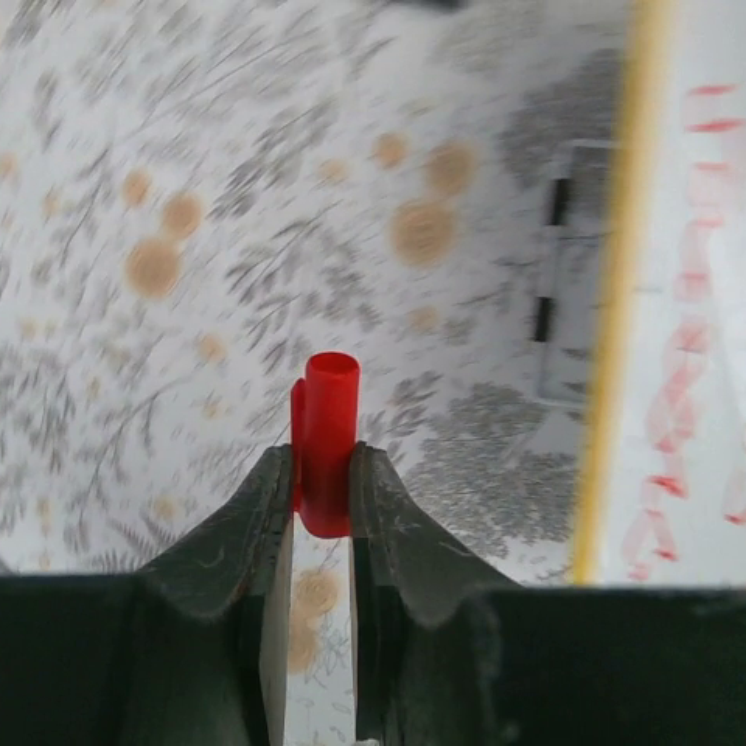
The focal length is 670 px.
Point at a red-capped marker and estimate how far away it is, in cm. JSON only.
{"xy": [325, 392], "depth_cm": 13.2}
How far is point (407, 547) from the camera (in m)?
0.088
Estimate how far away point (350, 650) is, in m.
0.433
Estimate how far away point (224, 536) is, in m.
0.092
